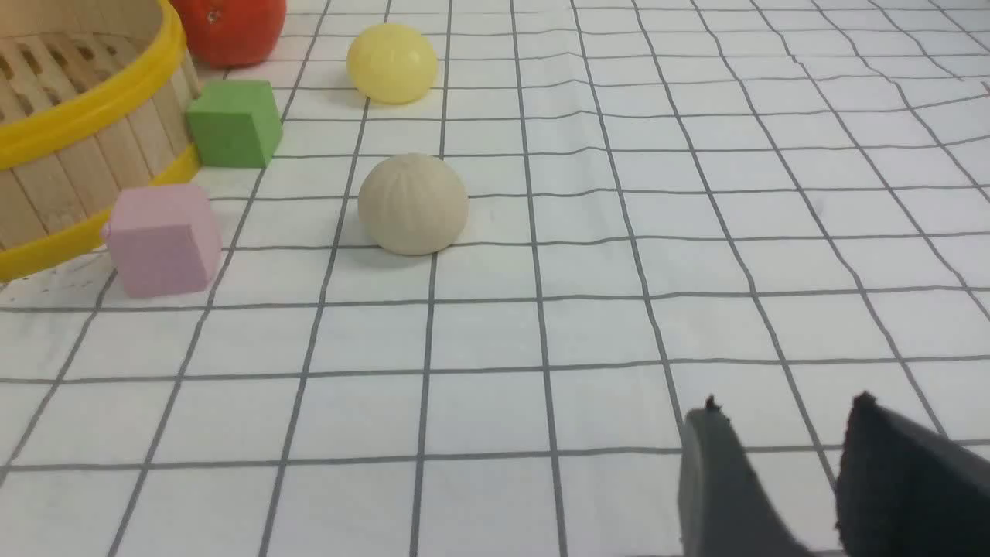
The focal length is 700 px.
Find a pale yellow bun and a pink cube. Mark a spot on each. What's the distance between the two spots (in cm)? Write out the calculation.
Pale yellow bun: pixel (392, 62), depth ≈ 41.8 cm
Pink cube: pixel (165, 237), depth ≈ 29.3 cm
Difference across the image ≈ 13.6 cm
Depth difference = 41.8 − 29.3 = 12.5 cm
Total distance = √(difference across the image² + depth difference²) = √(13.6² + 12.5²) = 18.5 cm
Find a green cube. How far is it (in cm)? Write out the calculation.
Pixel: (233, 123)
Opposite edges: (186, 123), (281, 123)
Span in pixels = 281 − 186 = 95 px
Real span ≈ 5.0 cm
Depth = focal length × real span / span in pixels = 700 × 5.0 / 95 = 36.8 cm
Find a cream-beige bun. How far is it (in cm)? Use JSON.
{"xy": [414, 204], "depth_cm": 31.3}
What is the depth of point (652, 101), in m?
0.442
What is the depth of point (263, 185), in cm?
37.6
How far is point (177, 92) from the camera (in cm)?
36.1
